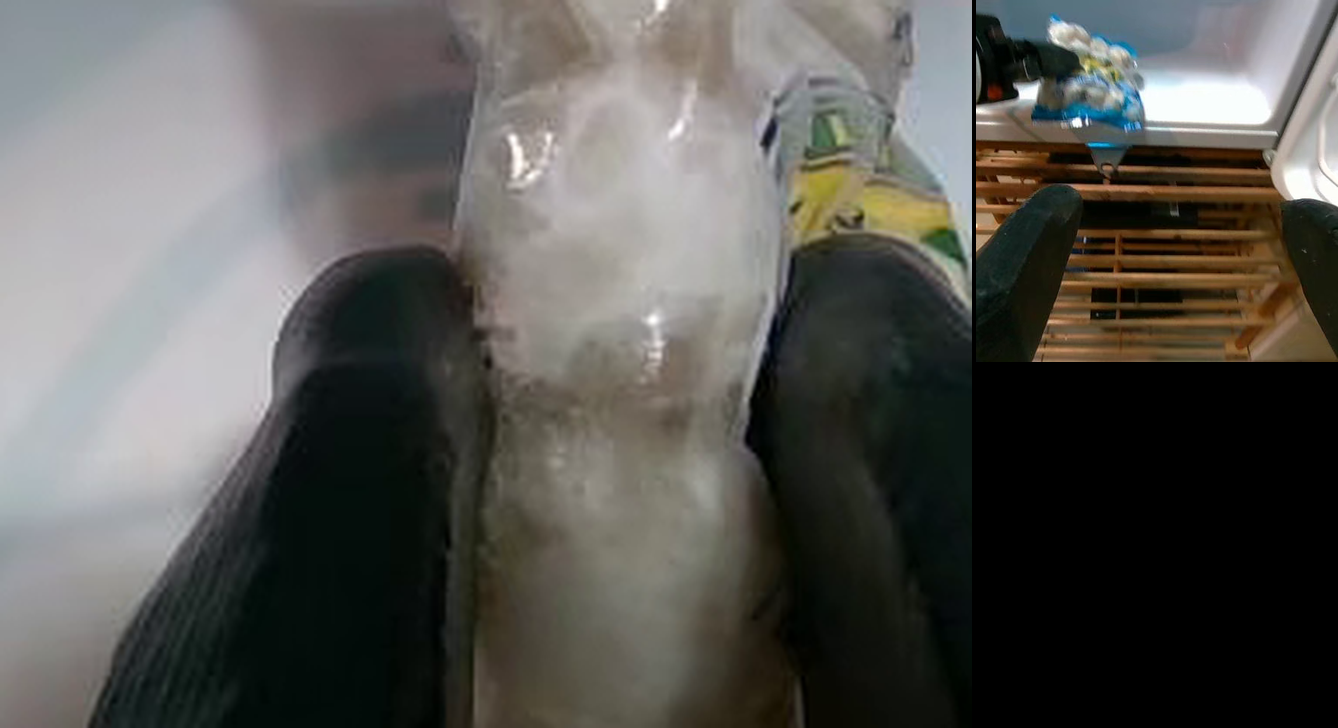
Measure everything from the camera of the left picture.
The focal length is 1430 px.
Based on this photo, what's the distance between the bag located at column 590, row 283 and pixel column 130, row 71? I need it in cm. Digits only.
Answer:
9.9
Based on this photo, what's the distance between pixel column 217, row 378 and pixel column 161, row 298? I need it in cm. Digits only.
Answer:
1.1
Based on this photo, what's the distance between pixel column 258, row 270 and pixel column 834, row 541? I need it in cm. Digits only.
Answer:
9.7
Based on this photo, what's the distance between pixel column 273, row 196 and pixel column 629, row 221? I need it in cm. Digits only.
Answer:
8.8
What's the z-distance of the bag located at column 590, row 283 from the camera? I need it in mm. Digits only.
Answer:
83
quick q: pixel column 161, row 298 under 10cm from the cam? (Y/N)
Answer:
N
